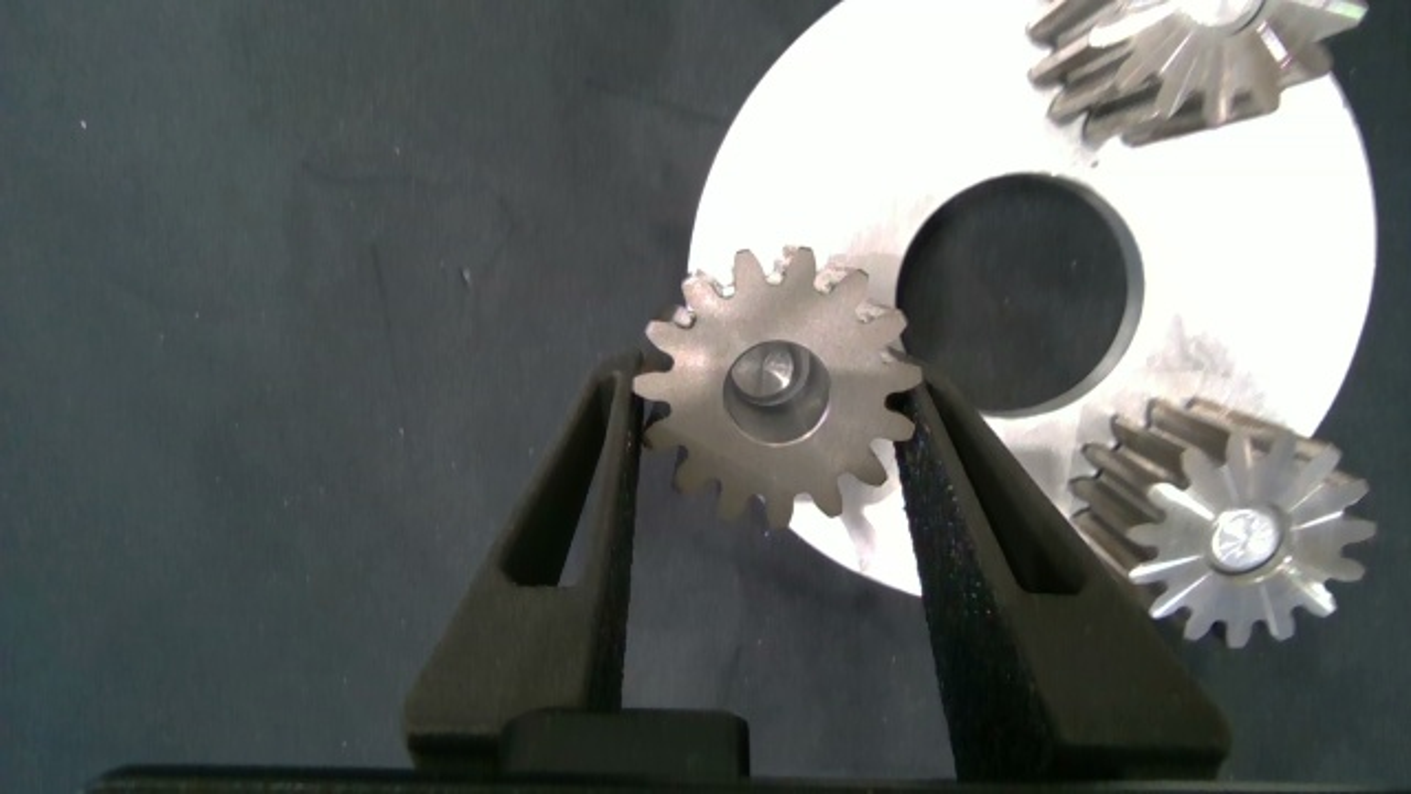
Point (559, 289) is 0.0 cm above the work surface.
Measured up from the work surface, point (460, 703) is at 10.5 cm.
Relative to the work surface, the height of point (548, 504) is 7.9 cm.
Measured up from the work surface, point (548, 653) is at 10.0 cm.
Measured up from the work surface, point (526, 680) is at 10.3 cm.
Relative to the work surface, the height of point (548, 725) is 10.9 cm.
